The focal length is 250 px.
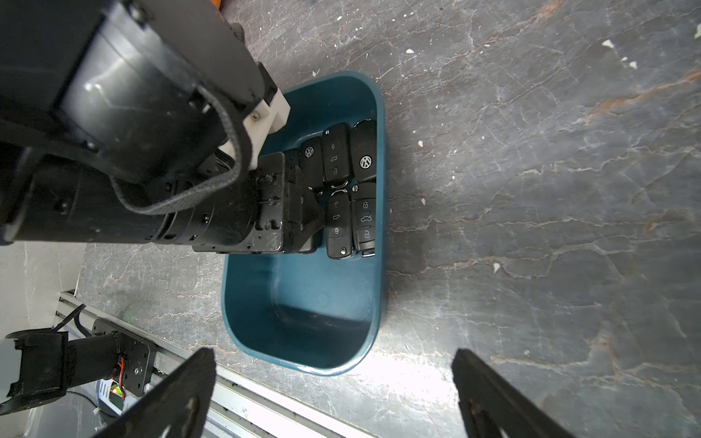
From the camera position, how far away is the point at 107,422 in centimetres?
40.7

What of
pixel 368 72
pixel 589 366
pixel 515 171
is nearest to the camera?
pixel 589 366

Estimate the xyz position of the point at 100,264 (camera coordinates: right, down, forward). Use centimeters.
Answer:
(-49.6, 8.9, 51.4)

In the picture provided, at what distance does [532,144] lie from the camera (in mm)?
207

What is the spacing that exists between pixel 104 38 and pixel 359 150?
0.212 metres

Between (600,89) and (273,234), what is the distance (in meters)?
0.274

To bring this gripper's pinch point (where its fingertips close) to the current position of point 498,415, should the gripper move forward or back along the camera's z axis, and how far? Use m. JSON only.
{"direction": "back", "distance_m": 0.024}

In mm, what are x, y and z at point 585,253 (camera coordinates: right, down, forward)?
(184, 24, 181)

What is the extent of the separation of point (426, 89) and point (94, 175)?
272 millimetres

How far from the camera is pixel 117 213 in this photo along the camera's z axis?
107 mm

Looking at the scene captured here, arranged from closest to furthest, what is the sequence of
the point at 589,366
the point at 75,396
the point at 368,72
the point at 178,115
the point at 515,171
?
1. the point at 178,115
2. the point at 589,366
3. the point at 515,171
4. the point at 368,72
5. the point at 75,396

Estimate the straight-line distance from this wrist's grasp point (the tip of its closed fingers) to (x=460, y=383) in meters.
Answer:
0.046

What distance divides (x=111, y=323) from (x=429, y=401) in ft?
1.791

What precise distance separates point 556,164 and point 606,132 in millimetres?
37

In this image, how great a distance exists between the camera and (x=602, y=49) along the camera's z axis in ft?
0.646

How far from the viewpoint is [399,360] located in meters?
0.225

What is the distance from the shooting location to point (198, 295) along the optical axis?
1.185ft

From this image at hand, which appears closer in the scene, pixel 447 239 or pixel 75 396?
pixel 447 239

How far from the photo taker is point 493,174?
21.7 cm

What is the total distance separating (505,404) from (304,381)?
241 millimetres

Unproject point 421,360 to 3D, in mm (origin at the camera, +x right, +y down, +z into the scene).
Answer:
(75, 117, 217)

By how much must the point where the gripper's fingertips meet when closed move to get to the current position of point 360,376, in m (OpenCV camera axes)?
(0.022, 0.092, 0.143)

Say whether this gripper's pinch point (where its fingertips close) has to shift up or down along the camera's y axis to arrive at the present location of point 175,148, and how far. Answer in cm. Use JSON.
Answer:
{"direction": "up", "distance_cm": 7.5}

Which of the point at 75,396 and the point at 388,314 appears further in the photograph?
the point at 75,396

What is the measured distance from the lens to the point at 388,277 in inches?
9.54

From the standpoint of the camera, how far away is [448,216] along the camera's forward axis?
227 millimetres
